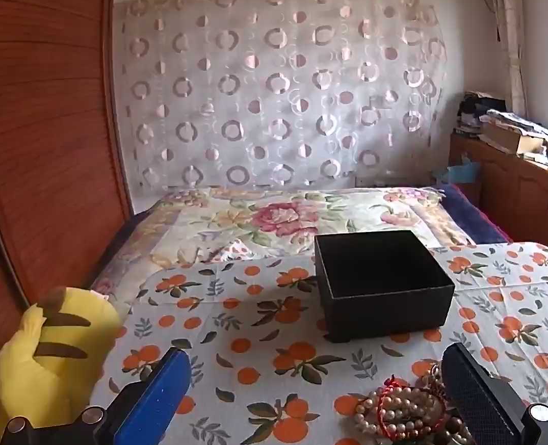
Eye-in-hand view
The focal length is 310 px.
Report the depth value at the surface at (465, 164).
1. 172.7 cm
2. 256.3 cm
1. 172.7 cm
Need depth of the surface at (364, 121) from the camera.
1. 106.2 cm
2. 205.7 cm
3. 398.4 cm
2. 205.7 cm
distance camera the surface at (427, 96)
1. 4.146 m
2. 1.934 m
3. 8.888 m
2. 1.934 m
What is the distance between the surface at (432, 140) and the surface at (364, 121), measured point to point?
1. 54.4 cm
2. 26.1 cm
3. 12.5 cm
1. 54.4 cm
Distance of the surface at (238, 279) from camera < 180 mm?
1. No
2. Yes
1. No
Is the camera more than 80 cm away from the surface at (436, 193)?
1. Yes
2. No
1. Yes
